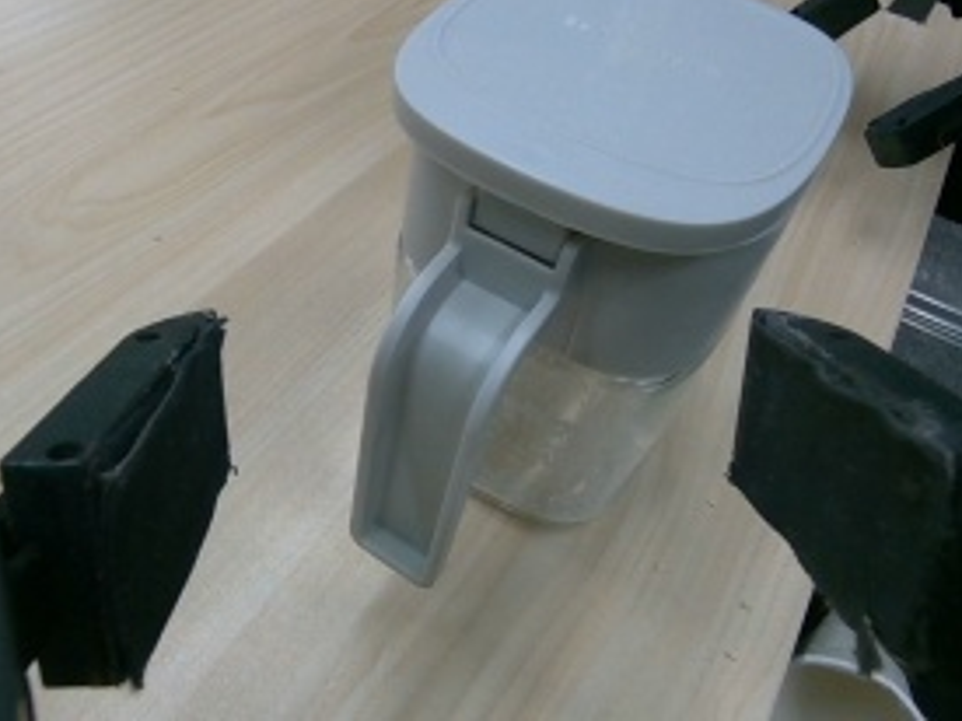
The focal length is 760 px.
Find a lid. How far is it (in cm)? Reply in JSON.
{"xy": [631, 99], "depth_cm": 13.5}
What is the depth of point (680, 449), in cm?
22.1
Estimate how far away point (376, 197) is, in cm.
28.0
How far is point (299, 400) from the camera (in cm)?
21.7
